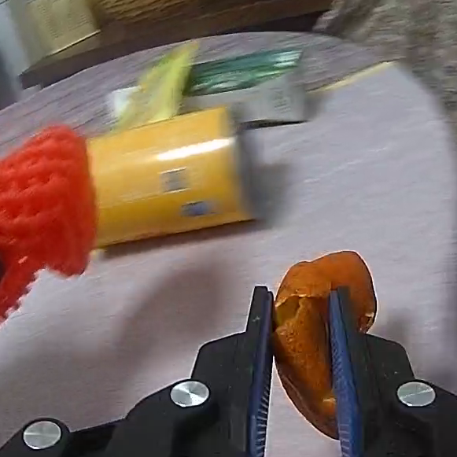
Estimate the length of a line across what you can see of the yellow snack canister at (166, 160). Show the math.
True size ≈ 6.2 cm
Edge pixels: (159, 121), (179, 232)
Size in the image = sqrt((179 - 159)^2 + (232 - 121)^2) = 113 px
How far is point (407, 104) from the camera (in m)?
0.351
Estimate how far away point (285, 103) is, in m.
0.355
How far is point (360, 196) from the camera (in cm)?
27.2
